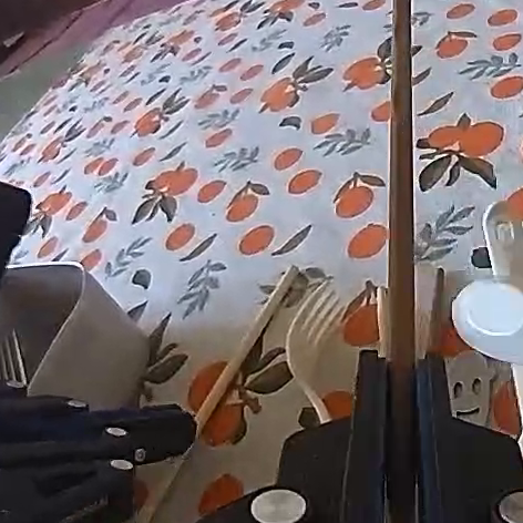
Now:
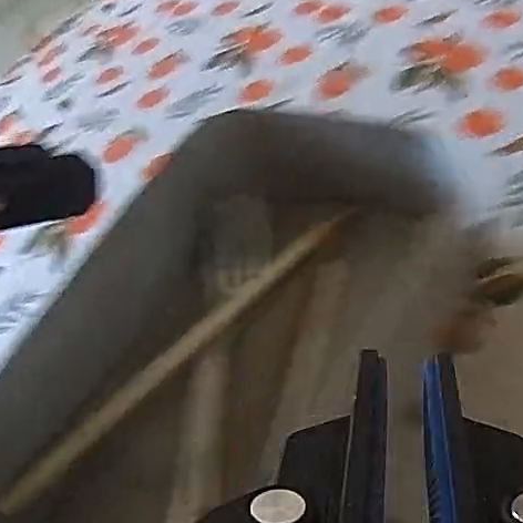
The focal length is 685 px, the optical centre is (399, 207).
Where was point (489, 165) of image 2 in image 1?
[176, 271]
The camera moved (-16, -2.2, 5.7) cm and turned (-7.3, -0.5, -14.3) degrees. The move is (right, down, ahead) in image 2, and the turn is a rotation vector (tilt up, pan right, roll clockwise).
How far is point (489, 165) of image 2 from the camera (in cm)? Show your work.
In image 1: (176, 271)
Lens distortion: too large to triangulate
Estimated depth: about 30.8 cm
